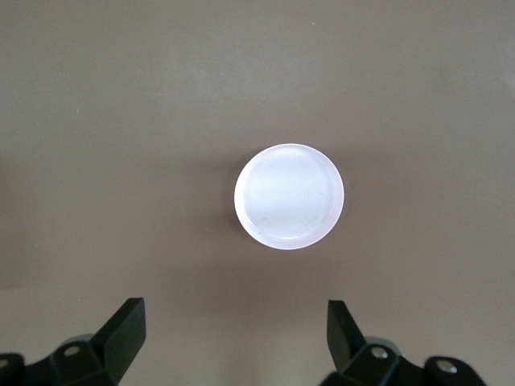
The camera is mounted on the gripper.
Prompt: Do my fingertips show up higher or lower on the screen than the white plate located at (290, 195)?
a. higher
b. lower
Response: b

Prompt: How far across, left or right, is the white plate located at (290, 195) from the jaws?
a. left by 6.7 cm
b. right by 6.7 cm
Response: b

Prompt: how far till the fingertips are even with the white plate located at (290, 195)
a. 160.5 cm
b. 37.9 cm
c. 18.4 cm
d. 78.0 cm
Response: b

